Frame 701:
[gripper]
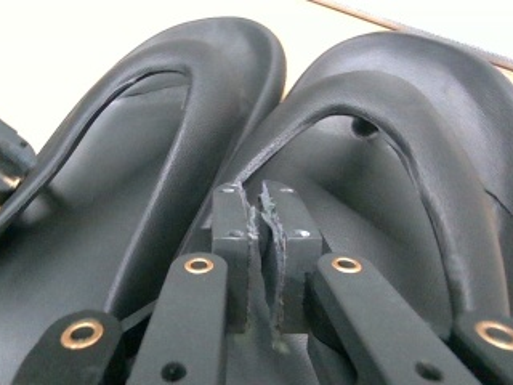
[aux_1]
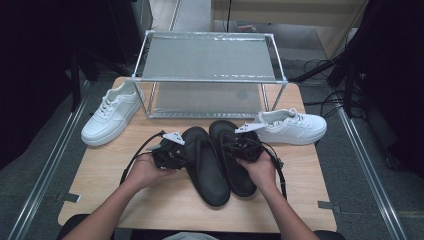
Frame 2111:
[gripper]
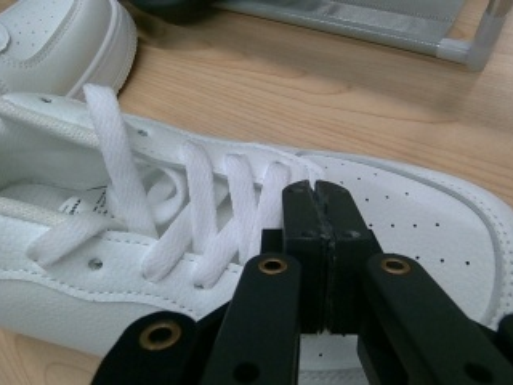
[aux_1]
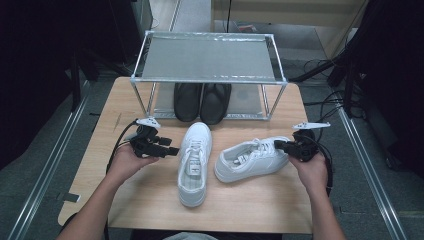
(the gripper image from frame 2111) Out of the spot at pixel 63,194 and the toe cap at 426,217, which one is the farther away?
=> For the spot at pixel 63,194 versus the toe cap at 426,217, the deeper object is the spot at pixel 63,194.
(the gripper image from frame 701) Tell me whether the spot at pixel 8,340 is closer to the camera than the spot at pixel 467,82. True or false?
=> true
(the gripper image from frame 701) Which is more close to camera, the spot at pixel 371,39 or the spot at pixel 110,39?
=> In the comparison between the spot at pixel 371,39 and the spot at pixel 110,39, the closer to the camera is the spot at pixel 371,39.
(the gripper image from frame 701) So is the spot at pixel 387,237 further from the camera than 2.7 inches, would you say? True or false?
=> true
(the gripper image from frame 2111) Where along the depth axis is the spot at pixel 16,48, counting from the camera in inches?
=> From where the picture was taken, the spot at pixel 16,48 is about 8.8 inches away.
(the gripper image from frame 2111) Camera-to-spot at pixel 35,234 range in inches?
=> The distance from the camera to the spot at pixel 35,234 is 4.9 inches.
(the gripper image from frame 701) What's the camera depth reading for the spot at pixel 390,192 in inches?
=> The spot at pixel 390,192 has a depth from the camera of 6.0 inches.
